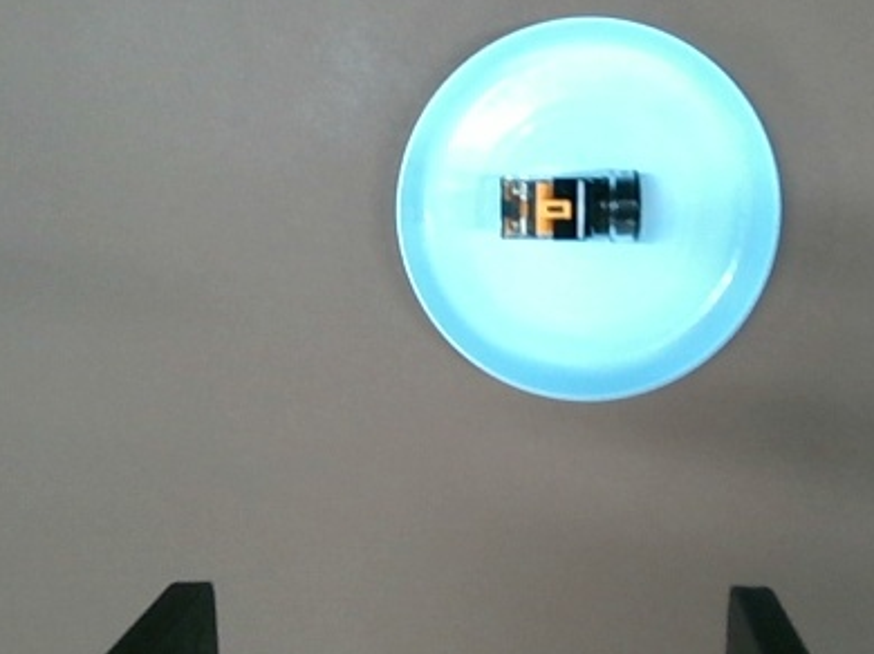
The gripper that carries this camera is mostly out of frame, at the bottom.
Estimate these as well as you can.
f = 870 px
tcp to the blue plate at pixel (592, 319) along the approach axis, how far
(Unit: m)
About 0.283 metres, forward only.
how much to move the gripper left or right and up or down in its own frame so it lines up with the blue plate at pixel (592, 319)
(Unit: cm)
Move 4.3 centimetres right and 3.1 centimetres up.
